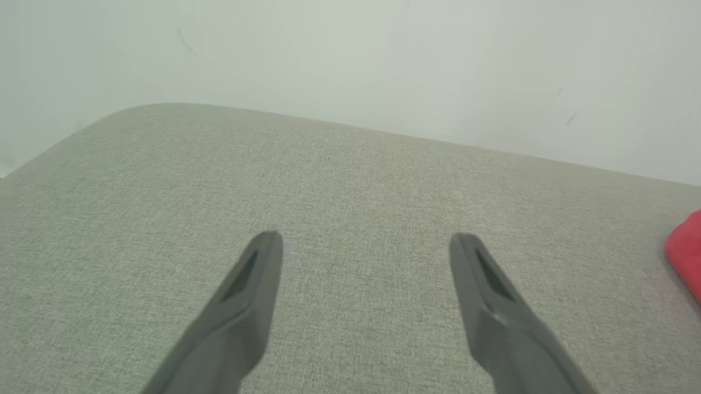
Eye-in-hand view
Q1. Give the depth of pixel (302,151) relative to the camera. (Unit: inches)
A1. The camera is 15 inches from pixel (302,151).

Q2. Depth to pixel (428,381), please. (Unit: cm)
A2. I'd estimate 20 centimetres.

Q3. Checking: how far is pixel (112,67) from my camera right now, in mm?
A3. 637 millimetres.

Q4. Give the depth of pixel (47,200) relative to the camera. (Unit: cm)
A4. 30 centimetres from the camera.

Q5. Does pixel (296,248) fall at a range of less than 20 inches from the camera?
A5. Yes

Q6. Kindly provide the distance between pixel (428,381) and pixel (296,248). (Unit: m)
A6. Close to 0.11 metres.

